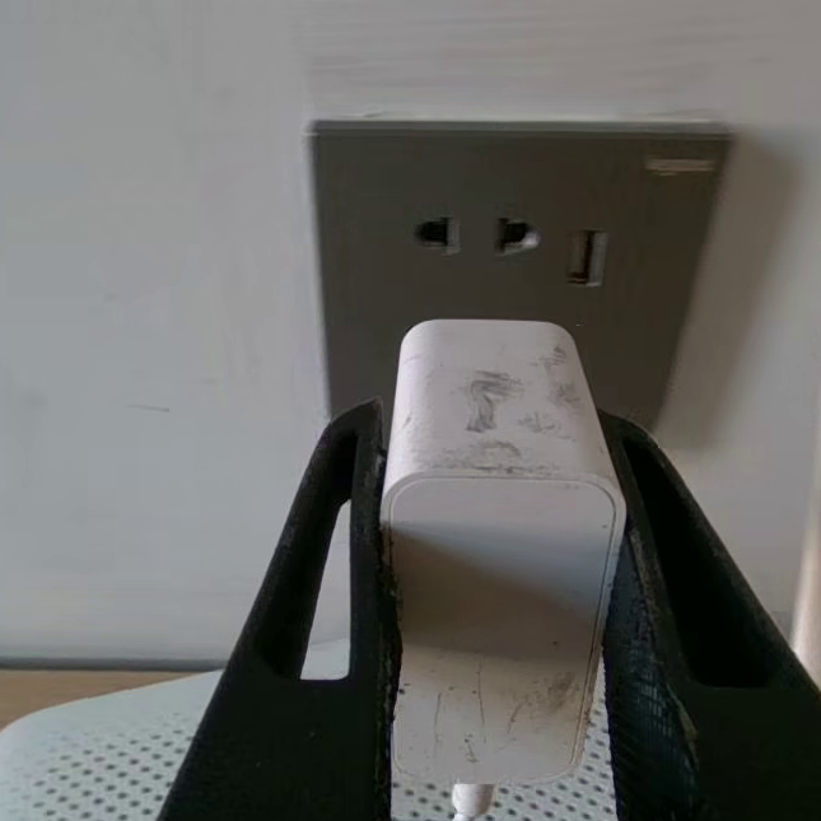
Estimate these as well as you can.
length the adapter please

About 6.7 centimeters

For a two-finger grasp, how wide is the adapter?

About 2.7 centimeters

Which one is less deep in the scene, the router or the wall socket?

The wall socket

